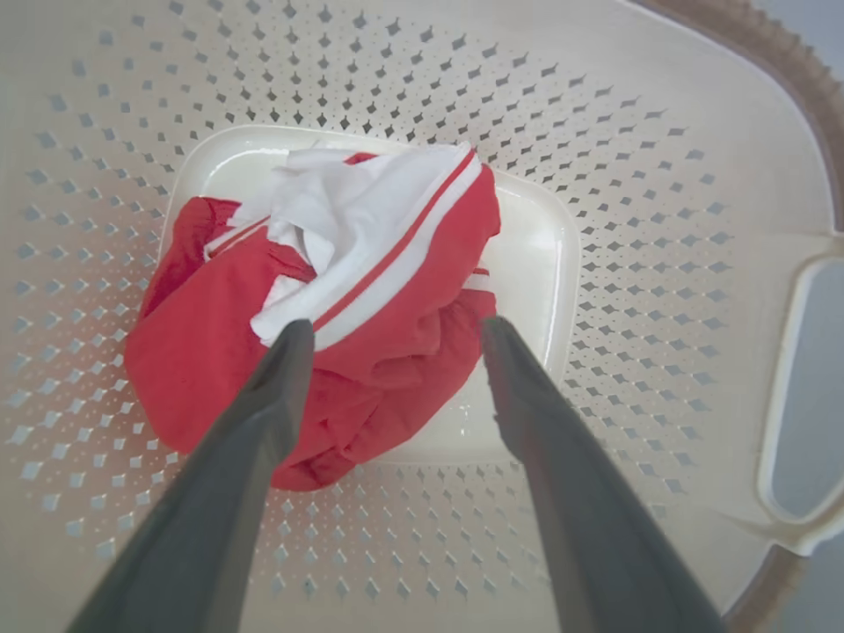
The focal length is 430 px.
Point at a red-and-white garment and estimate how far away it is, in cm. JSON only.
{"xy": [346, 251], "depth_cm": 18.5}
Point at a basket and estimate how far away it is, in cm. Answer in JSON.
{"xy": [651, 112], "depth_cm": 17.8}
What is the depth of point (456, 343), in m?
0.252
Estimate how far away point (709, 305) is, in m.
0.208
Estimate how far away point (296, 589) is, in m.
0.186
